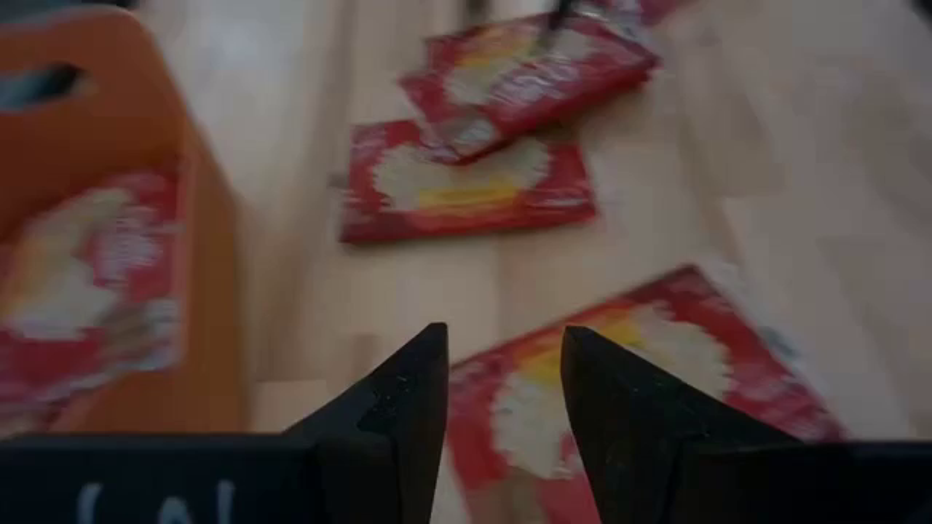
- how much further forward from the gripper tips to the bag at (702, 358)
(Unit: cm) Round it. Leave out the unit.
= 9
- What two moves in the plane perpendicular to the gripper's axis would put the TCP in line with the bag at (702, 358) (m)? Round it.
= right: 0.10 and down: 0.06
